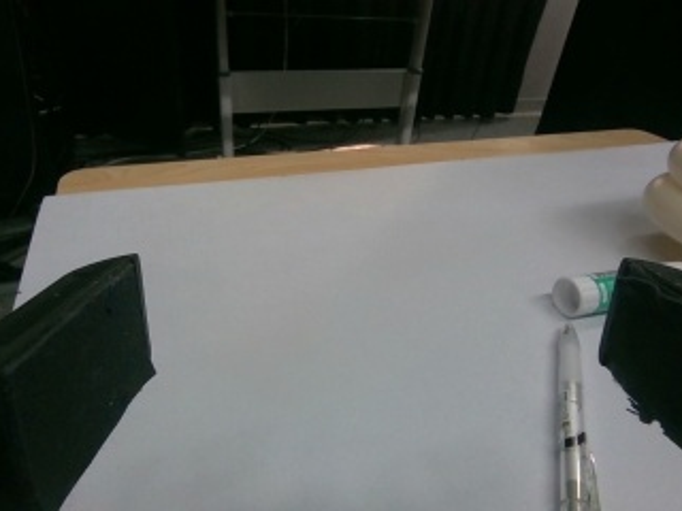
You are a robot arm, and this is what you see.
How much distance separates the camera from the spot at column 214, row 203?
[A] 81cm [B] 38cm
[B] 38cm

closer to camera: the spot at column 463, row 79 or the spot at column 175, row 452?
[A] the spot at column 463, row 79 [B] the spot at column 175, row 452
[B] the spot at column 175, row 452

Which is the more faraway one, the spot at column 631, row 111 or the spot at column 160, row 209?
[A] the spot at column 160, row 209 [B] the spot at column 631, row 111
[B] the spot at column 631, row 111

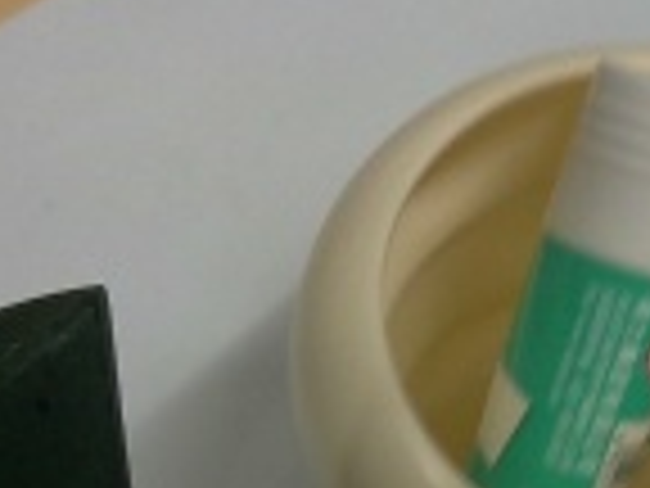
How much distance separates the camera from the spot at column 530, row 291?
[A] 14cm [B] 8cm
[A] 14cm

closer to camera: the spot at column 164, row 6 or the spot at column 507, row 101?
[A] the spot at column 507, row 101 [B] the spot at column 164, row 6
[A] the spot at column 507, row 101

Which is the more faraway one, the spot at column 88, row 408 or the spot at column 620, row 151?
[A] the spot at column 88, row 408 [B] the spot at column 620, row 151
[B] the spot at column 620, row 151

